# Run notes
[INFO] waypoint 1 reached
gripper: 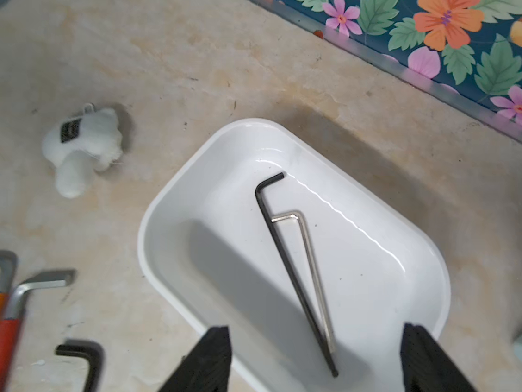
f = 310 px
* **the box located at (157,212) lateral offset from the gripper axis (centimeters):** left 12.1
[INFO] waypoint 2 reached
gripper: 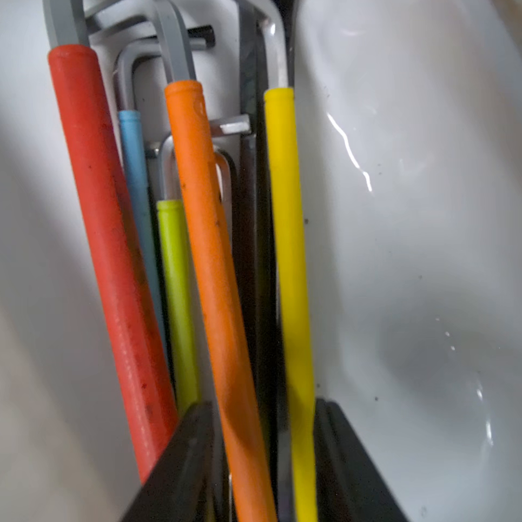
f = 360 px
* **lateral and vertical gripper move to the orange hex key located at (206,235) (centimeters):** left 1.1; up 3.9
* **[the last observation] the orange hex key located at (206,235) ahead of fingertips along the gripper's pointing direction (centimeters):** 2.5
